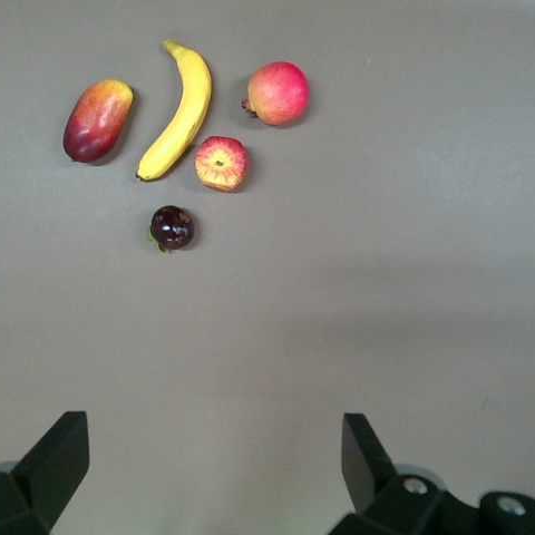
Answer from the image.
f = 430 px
Need the left-right offset of the round fruit at (173, 225) wrt the fingertips. Use centimetres. Format: JSON Use signs: + is right. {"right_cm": -8.2}
Is the round fruit at (173, 225) still farther away than 90 cm along the line the tool tip is pointing? Format: JSON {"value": false}
What's the range from the camera to the apple at (222, 158) in centimetres? Format: JSON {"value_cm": 55.3}
